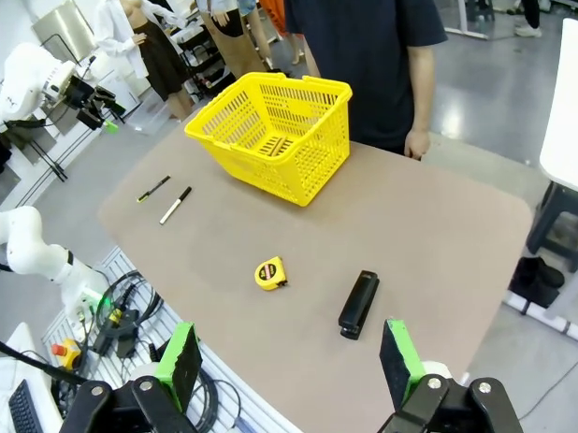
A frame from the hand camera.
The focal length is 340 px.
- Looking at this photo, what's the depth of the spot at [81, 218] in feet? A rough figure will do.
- 9 ft
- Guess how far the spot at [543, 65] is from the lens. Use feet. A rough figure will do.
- 7 ft
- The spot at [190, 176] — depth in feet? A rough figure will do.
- 3 ft
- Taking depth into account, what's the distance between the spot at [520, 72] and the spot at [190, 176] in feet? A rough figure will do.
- 9 ft
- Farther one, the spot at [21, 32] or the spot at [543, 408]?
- The spot at [21, 32]
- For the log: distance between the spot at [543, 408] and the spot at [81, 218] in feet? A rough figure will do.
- 12 ft
